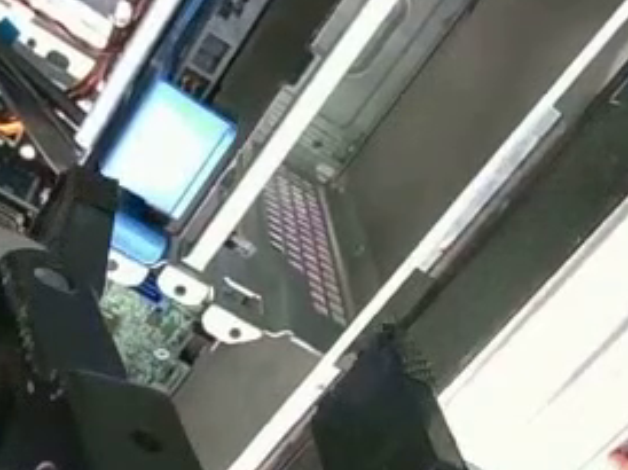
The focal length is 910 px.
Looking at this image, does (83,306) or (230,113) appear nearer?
(83,306)

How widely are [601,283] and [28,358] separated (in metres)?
0.36

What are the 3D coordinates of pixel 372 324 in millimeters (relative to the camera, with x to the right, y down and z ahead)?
(14, 22, 221)

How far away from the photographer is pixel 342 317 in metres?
0.26

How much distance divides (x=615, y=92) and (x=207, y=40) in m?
0.09

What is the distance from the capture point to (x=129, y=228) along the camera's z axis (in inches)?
8.37

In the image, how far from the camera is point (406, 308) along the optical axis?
0.22 m

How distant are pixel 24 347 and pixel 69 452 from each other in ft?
0.07

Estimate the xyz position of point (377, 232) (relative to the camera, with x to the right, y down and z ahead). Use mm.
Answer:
(20, 0, 304)

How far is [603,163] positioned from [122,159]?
10.4 centimetres

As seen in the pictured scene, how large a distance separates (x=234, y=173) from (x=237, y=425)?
88 millimetres

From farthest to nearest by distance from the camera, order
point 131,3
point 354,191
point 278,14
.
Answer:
1. point 354,191
2. point 131,3
3. point 278,14

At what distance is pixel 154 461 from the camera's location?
0.263 ft

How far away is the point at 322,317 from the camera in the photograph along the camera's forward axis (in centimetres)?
25.2

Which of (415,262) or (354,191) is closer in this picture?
(415,262)

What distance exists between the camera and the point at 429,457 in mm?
122

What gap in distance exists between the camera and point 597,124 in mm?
200

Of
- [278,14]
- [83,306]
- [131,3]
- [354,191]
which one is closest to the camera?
[83,306]

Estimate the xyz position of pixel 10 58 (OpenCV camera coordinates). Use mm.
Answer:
(-96, -56, 287)

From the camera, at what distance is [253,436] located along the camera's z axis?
0.784 ft

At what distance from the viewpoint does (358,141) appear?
0.38 meters
